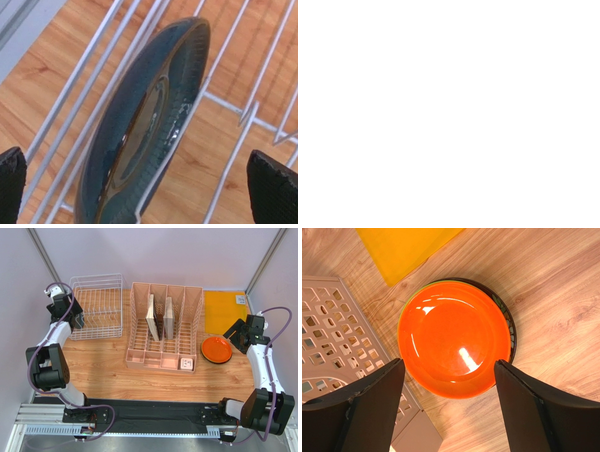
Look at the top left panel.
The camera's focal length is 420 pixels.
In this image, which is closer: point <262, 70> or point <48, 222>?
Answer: point <48, 222>
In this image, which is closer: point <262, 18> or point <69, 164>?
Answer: point <69, 164>
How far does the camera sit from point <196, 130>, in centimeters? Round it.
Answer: 31 cm
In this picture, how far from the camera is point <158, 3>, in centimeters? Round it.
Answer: 32 cm
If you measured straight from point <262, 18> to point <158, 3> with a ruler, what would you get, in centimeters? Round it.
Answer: 8 cm
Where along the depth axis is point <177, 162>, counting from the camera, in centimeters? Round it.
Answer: 30 cm
